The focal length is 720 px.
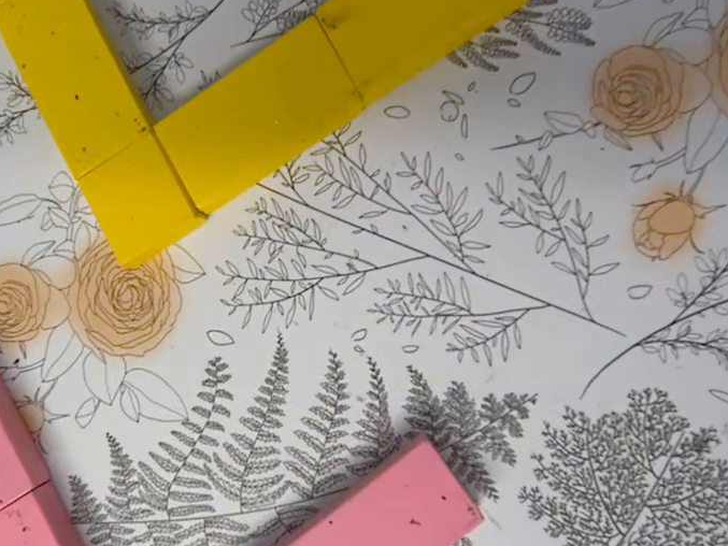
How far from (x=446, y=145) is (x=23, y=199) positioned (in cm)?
14.7

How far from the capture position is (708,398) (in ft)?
0.805

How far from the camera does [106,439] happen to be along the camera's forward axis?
0.240 metres

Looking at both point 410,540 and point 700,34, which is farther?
point 700,34

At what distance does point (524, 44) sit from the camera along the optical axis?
9.80 inches

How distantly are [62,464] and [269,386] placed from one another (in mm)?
78

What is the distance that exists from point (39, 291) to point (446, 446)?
0.488ft

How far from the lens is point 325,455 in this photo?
0.242 meters

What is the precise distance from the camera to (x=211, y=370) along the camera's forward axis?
0.242 m

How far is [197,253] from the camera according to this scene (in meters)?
0.244

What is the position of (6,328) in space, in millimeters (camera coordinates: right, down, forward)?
(-128, 18, 241)

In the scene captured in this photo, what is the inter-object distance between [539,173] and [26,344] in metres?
0.182

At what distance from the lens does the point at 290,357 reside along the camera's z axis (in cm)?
24.3

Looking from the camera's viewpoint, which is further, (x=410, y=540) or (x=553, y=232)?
(x=553, y=232)

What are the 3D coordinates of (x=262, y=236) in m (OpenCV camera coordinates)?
(-0.035, -0.011, 0.245)

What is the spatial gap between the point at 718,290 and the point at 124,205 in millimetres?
189

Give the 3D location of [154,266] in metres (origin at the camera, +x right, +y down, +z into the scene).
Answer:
(-0.073, -0.002, 0.244)

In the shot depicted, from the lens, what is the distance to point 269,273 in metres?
0.244

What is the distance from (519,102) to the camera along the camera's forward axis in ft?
0.814

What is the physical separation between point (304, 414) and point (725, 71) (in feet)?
0.543
